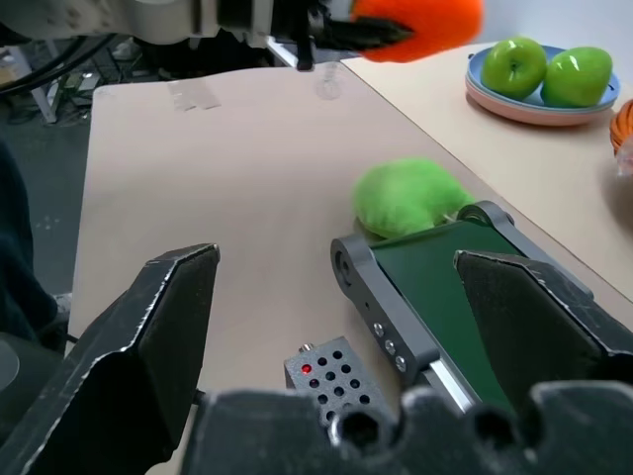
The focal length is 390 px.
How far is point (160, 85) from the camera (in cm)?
57.6
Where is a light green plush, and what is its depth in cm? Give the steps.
Pixel: (406, 197)
Edges: (355, 210), (458, 182)
Span in the image = √((458 − 355)² + (210 − 182)²) = 107 px
True span ≈ 9.0 cm
Depth = focal length × true span / span in the image = 390 × 9.0 / 107 = 32.8 cm
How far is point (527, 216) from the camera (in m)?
0.364
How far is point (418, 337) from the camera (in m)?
0.194
